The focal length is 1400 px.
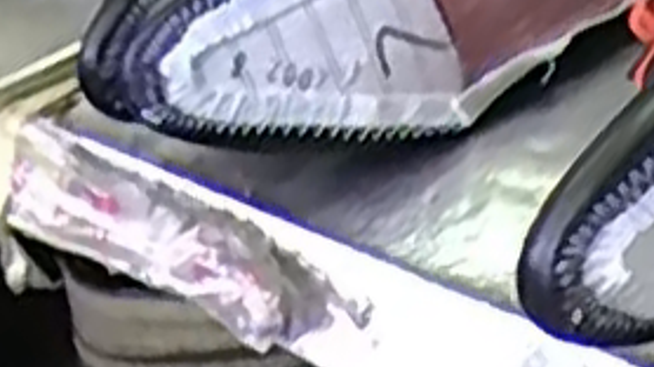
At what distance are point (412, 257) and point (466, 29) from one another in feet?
0.336

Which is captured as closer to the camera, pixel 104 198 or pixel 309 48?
pixel 309 48

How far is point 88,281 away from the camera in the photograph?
1257mm

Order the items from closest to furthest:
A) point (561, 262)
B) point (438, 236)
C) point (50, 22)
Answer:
point (561, 262)
point (438, 236)
point (50, 22)

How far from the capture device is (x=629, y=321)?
429 mm

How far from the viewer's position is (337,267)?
1.821 feet

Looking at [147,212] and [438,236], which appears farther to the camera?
[147,212]

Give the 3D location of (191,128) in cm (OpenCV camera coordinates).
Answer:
(-5.5, -2.3, 57.9)

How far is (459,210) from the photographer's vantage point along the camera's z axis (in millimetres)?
567

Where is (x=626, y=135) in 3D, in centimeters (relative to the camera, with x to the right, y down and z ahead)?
(9.2, -1.5, 42.3)

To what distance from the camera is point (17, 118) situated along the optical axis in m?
0.677

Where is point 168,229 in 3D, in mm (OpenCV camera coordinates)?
(-68, 20, 607)

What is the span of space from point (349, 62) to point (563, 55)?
98 mm

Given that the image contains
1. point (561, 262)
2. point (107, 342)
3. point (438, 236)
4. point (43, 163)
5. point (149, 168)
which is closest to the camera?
point (561, 262)

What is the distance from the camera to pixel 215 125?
22.68 inches

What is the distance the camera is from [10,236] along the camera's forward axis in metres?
0.700

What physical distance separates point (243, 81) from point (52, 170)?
0.495 ft

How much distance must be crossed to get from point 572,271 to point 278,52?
0.194 metres

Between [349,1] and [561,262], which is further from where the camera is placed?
[349,1]

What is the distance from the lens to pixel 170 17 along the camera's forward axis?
0.566 m

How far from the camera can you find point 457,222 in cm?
56.4

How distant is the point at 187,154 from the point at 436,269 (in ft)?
0.499
